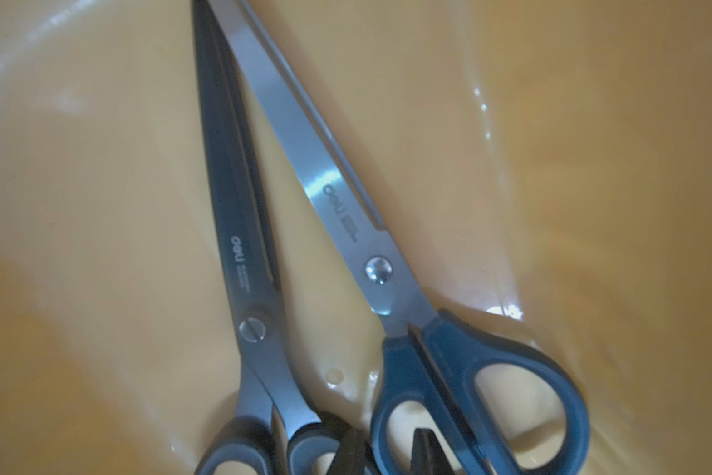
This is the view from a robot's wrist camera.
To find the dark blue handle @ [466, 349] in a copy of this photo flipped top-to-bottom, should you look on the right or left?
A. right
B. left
A. right
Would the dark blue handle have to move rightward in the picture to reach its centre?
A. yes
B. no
B. no
